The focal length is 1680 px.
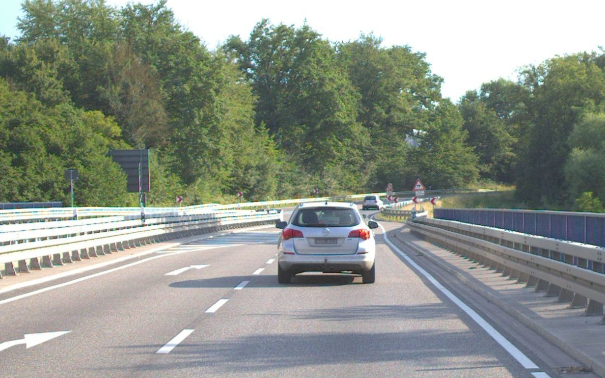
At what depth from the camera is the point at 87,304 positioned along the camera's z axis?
72.5 feet

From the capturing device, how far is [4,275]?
27.7m

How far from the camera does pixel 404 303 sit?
73.3 feet

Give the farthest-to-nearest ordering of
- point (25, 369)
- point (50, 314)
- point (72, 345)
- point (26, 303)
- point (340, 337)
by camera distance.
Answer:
point (26, 303) > point (50, 314) > point (340, 337) > point (72, 345) > point (25, 369)

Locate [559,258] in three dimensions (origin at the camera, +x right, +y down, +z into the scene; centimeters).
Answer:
(354, 95, 2311)

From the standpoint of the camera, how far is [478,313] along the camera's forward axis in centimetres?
2074

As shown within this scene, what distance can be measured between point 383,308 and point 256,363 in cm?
665

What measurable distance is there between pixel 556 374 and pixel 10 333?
255 inches

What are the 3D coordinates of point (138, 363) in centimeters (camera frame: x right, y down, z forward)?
(-146, 153, 1496)

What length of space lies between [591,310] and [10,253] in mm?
14433

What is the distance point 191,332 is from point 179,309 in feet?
10.8

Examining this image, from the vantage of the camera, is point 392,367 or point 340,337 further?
point 340,337

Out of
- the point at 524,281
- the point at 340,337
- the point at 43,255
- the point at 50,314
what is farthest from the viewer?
the point at 43,255

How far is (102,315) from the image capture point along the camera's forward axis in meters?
20.3

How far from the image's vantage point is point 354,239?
29178 millimetres

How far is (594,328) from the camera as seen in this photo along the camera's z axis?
1756 centimetres

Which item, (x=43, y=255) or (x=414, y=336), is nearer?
(x=414, y=336)

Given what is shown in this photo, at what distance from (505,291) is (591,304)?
3.96 m

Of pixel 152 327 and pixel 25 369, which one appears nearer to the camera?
pixel 25 369

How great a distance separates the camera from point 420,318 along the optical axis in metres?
19.9

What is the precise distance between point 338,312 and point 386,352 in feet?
14.8

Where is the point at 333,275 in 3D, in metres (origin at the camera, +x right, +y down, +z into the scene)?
(0.54, 1.48, 29.09)

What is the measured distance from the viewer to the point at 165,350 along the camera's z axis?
1604cm
